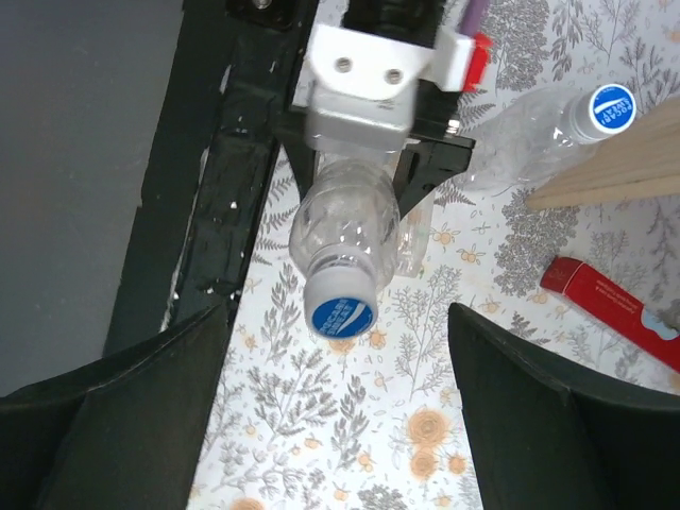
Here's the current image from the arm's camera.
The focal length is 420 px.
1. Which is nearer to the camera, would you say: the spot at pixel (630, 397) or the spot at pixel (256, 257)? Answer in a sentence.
For the spot at pixel (630, 397) versus the spot at pixel (256, 257), closer to the camera is the spot at pixel (630, 397).
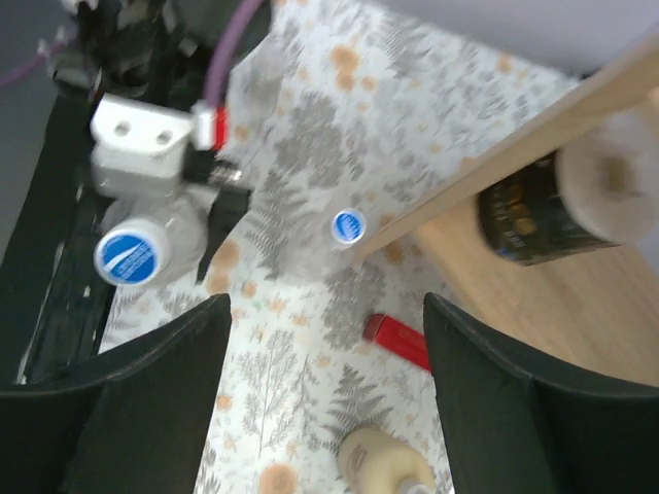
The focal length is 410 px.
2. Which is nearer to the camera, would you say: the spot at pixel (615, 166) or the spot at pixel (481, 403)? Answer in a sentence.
For the spot at pixel (615, 166) versus the spot at pixel (481, 403), closer to the camera is the spot at pixel (481, 403).
